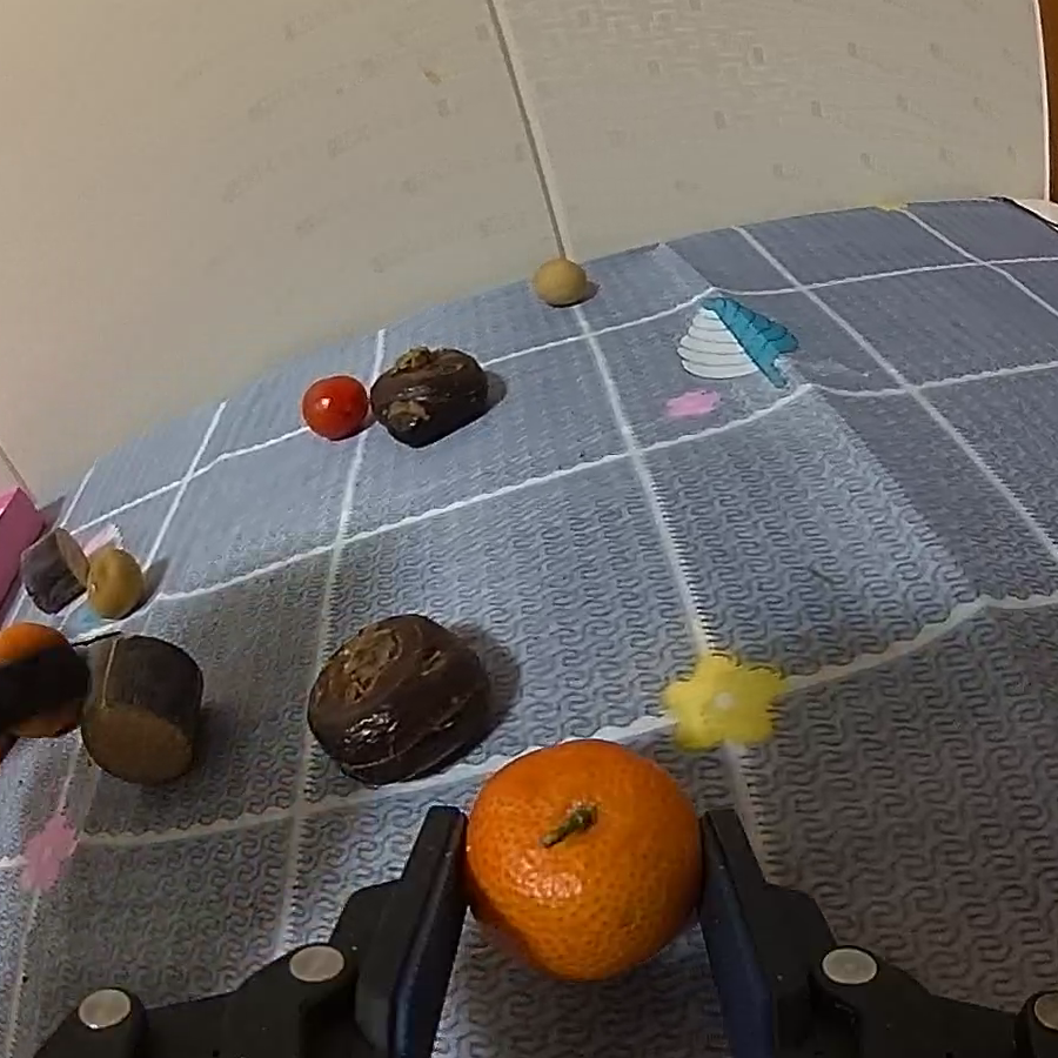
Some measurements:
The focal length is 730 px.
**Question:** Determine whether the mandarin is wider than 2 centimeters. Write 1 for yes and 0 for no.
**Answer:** 1

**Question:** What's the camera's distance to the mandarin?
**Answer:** I'd estimate 9.8 centimeters.

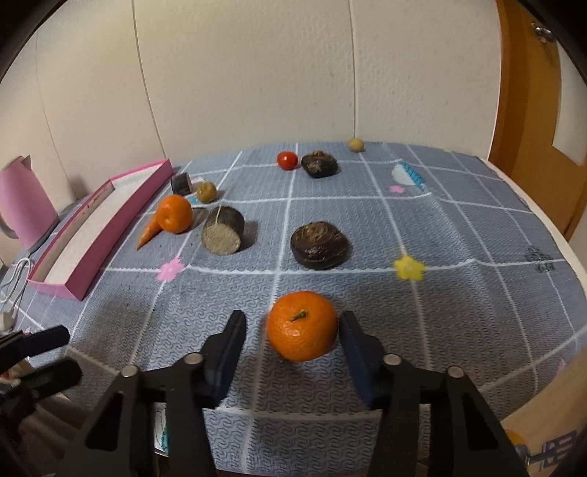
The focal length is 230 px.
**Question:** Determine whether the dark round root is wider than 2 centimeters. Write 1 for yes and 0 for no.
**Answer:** 1

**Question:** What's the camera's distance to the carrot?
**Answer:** I'd estimate 21.9 centimeters.

